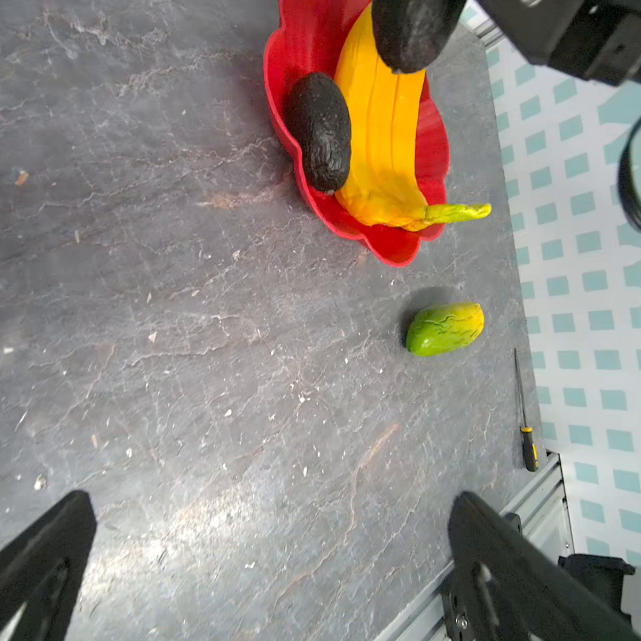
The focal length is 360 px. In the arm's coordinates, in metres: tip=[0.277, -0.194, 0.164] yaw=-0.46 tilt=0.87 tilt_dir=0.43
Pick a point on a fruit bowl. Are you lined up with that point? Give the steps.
Fruit bowl: pixel (303, 47)
Spot straight below the gripper: (112, 440)
Offset right in the picture ≈ 0.138 m
Offset up in the picture ≈ 0.308 m
Picture right, in the arm's axes = (cos(yaw), sin(yaw)) = (cos(-0.46), sin(-0.46)) = (0.896, -0.444)
Picture up, in the arm's axes = (-sin(yaw), cos(yaw)) = (0.444, 0.896)
Move = offset right × picture right + offset up × picture up = 0.138 × (0.896, -0.444) + 0.308 × (0.444, 0.896) = (0.260, 0.215) m
New position = tip + move = (0.277, -0.194) + (0.260, 0.215) = (0.537, 0.021) m
Length of the move = √(0.260² + 0.215²) = 0.337 m
Lined up (within 0.02 m)? 0.337 ≥ 0.02, so no
